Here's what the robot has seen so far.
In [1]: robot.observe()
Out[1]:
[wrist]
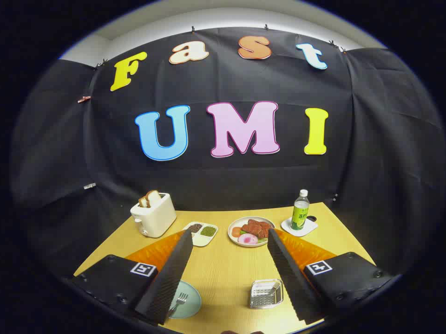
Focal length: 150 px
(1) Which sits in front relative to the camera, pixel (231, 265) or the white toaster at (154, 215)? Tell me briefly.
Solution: The nearer one is pixel (231, 265).
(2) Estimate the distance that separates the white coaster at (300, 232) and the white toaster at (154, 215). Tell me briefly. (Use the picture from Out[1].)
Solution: Estimated: 62.0 cm.
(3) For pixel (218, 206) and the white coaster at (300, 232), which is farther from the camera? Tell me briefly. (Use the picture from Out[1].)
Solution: Probably pixel (218, 206).
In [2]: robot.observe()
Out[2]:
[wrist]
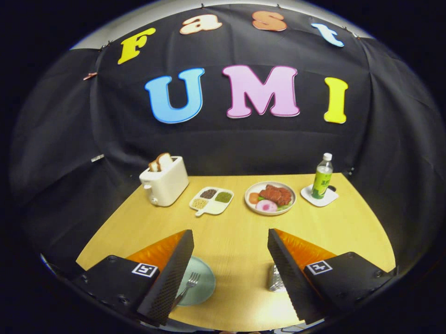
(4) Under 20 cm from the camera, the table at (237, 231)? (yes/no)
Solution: no
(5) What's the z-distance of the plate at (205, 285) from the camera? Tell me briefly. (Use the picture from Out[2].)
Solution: Estimated at 25.7 cm.
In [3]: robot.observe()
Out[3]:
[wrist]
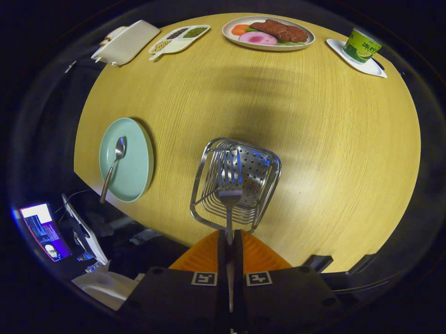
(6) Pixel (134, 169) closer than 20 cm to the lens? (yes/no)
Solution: no
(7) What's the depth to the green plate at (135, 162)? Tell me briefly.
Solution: 29.7 cm.
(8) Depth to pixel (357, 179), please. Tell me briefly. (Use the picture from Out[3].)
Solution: The depth is 18.0 cm.
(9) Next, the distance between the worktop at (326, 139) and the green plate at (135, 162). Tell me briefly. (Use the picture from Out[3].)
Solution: It's about 36.8 cm.
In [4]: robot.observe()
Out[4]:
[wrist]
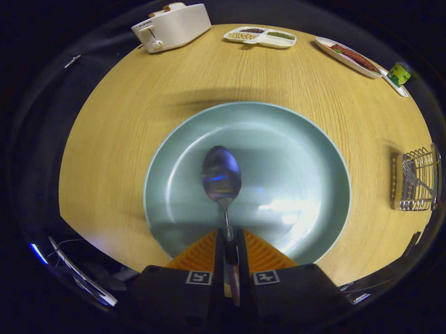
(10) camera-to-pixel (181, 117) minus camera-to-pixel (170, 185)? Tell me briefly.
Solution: 3.0 cm farther.
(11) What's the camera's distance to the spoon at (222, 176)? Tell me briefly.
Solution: 14.0 cm or so.
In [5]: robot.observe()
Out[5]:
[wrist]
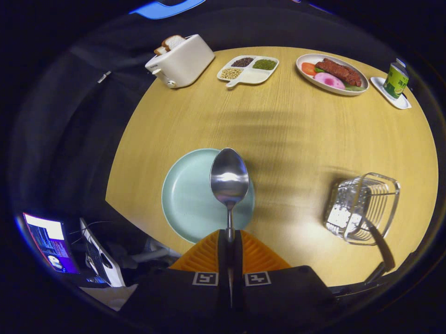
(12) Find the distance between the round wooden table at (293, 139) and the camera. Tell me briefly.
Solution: Its depth is about 26.1 cm.
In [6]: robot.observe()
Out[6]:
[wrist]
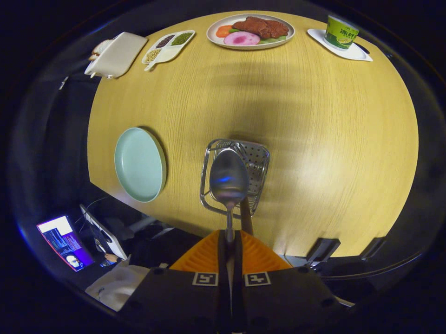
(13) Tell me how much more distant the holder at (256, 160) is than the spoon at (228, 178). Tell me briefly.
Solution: 10.6 cm more distance.
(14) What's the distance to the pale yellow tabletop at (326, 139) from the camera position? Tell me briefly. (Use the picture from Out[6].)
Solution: Looks like 21.0 cm.
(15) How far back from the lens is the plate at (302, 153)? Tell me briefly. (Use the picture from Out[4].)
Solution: Depth: 14.5 cm.
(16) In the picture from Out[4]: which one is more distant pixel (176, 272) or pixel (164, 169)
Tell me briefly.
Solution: Pixel (164, 169) is the more distant one.
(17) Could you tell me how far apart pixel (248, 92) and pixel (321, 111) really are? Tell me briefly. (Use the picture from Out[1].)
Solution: My estimate is 43.3 cm.
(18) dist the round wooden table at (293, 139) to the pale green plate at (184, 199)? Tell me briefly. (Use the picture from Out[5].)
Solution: Estimated: 26.1 cm.
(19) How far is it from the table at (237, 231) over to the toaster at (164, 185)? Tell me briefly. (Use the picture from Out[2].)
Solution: Best guess: 34.8 cm.
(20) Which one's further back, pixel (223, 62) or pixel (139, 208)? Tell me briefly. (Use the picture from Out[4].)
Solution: Pixel (223, 62), by depth.
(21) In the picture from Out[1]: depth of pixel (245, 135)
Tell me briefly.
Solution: That's 73.9 cm.
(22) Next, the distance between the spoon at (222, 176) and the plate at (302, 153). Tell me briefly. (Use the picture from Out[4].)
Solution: Roughly 8.9 cm.
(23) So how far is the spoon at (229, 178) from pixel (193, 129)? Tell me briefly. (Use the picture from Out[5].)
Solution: I get 26.4 cm.
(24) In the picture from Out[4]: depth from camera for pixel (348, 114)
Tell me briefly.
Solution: 15.1 cm.
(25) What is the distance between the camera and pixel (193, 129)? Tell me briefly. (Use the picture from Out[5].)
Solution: About 36.3 cm.
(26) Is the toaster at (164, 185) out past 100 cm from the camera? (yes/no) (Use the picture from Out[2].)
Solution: no
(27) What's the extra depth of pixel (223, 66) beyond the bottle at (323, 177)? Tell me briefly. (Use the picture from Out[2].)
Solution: by 12.0 cm
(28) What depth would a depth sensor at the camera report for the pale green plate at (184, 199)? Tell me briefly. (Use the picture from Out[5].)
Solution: Somewhere near 31.2 cm.
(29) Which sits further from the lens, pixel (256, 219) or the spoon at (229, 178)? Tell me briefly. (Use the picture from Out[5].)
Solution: The farther one is pixel (256, 219).
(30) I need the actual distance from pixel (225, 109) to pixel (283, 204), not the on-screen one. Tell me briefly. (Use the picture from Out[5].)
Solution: About 27.3 cm apart.
